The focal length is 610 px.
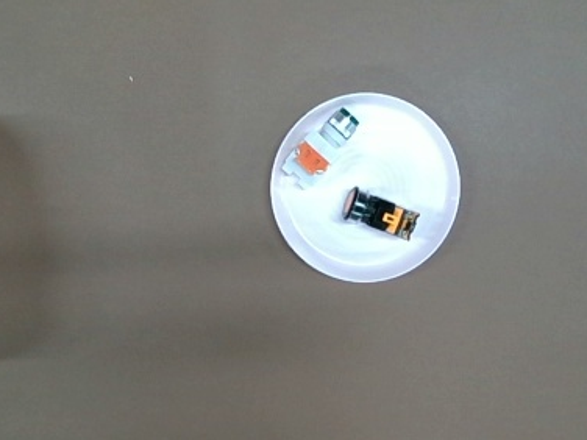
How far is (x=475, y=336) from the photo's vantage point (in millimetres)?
614

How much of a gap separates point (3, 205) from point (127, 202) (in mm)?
131

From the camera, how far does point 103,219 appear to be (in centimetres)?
62.9

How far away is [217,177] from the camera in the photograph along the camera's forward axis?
61.8 cm

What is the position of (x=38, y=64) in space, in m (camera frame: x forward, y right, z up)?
(0.619, -0.256, 0.156)

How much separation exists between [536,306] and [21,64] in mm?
577

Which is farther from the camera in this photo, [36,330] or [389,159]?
[36,330]

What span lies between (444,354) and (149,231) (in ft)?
1.085

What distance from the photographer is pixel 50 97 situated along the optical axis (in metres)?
0.621

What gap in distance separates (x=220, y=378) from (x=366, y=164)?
270 millimetres

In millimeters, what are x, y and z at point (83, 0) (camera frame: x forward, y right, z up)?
(611, -207, 216)

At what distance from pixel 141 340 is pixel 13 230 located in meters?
0.176

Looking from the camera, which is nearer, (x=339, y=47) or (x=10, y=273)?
(x=339, y=47)

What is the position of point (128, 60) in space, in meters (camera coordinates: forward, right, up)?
(0.613, -0.164, 0.159)

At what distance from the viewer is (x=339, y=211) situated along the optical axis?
0.610 meters

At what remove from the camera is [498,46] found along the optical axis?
0.587 m

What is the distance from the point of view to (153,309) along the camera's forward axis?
2.079 ft

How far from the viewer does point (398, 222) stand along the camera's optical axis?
57.5 centimetres

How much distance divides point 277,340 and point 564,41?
41.2 centimetres

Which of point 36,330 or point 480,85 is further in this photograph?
point 36,330

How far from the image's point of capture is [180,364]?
0.637 metres
